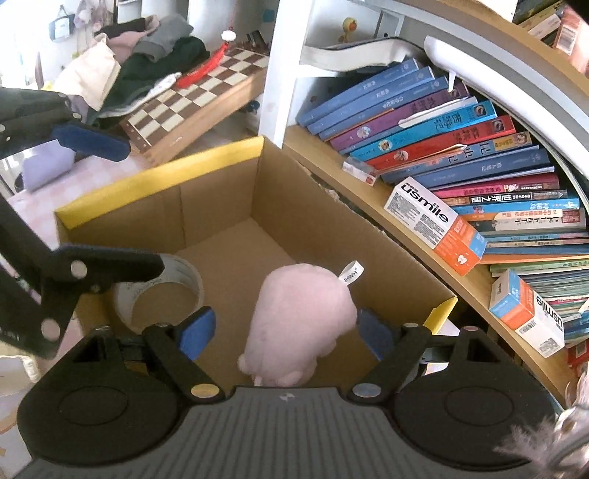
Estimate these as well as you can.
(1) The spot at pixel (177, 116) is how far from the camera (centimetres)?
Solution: 36.3 centimetres
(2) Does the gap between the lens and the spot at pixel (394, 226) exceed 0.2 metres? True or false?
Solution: true
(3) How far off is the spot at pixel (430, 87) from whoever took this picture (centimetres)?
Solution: 27.5 centimetres
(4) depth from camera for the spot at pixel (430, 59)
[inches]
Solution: 6.6 inches
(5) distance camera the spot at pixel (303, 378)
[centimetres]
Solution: 19.3 centimetres
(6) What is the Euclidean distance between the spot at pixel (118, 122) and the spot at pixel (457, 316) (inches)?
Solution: 25.6 inches
